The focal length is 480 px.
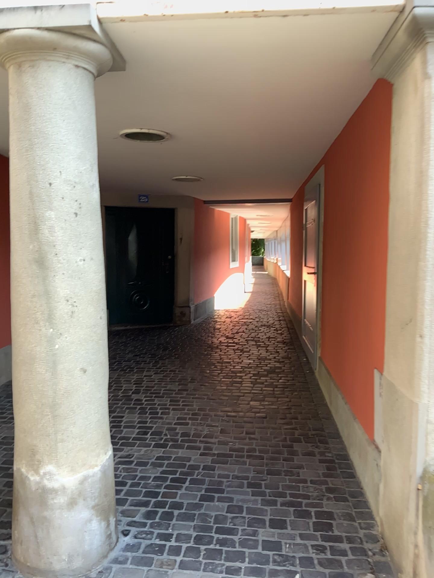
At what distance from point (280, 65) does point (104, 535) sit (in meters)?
2.26

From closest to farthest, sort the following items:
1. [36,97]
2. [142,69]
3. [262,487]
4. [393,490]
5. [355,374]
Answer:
[36,97], [393,490], [142,69], [262,487], [355,374]

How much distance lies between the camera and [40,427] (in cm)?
195

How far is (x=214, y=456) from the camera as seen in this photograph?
9.96 ft

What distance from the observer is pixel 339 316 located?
12.1 feet

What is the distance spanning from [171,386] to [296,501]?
82.1 inches

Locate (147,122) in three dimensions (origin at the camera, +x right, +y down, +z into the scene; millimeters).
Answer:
(-479, -1116, 3234)

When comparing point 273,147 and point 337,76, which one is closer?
point 337,76

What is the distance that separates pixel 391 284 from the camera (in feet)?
6.69

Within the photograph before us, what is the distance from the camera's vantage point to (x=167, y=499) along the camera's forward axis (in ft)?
8.30

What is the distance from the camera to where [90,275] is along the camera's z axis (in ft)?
6.53

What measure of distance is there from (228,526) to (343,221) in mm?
2220

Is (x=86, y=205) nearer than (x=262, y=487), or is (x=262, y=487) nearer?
(x=86, y=205)

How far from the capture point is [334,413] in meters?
3.63

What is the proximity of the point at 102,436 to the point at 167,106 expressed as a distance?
6.25 ft

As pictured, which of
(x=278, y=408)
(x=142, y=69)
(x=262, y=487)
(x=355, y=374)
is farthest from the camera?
(x=278, y=408)

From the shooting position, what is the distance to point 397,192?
1.99 meters

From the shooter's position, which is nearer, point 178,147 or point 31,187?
point 31,187

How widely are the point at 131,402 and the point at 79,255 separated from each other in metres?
2.33

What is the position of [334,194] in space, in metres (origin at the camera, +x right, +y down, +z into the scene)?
(0.93, -0.75, 3.84)

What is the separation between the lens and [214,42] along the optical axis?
2.00 metres

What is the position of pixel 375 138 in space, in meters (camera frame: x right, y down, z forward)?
(0.81, -0.77, 2.48)

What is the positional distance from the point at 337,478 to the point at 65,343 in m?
1.76
